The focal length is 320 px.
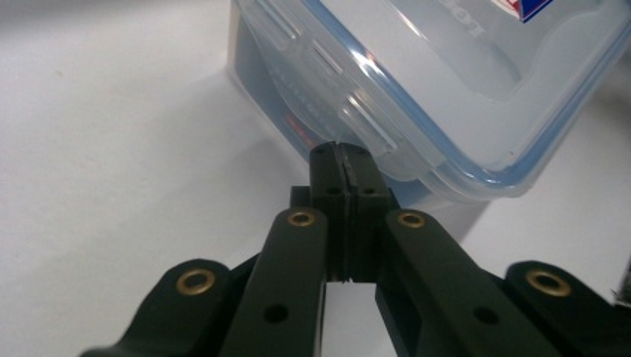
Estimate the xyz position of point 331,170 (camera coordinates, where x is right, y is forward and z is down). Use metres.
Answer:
(0.005, 0.097, -0.003)

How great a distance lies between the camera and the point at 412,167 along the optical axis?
0.094 metres

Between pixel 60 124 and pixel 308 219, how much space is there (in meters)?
0.108

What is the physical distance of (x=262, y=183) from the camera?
13.6 cm

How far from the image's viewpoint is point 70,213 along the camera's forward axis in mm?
109

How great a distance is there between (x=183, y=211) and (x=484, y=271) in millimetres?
102

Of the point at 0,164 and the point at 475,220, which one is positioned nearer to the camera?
the point at 0,164

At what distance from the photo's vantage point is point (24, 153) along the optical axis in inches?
4.43

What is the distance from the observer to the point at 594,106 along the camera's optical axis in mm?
254

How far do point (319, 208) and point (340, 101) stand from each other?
3.5cm

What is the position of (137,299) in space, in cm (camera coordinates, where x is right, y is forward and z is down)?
(-5.8, 10.5, 4.0)

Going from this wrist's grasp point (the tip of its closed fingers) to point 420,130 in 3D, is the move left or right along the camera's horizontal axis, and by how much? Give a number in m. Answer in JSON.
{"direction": "right", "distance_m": 0.018}

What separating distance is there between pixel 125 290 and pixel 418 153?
0.102 m

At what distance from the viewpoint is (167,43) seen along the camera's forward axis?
0.495ft

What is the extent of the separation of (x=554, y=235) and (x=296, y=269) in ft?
0.593

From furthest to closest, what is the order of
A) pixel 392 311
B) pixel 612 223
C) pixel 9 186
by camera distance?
pixel 612 223, pixel 9 186, pixel 392 311

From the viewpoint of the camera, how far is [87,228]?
10.9cm

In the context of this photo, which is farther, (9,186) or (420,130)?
(9,186)

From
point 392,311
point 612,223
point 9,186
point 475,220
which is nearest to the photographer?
point 392,311

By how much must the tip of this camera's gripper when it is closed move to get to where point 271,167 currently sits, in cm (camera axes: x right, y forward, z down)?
(-2.9, 3.0, -0.7)

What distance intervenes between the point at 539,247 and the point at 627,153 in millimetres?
143

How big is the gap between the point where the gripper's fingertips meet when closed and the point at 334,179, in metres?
0.020

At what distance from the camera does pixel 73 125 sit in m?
0.122

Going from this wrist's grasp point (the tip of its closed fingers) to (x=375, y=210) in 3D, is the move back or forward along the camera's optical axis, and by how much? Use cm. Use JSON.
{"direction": "back", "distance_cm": 2.9}

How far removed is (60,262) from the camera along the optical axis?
10.3 centimetres

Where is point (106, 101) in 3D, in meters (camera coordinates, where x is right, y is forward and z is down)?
(-0.085, 0.130, -0.031)

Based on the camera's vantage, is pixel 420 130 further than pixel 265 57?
No
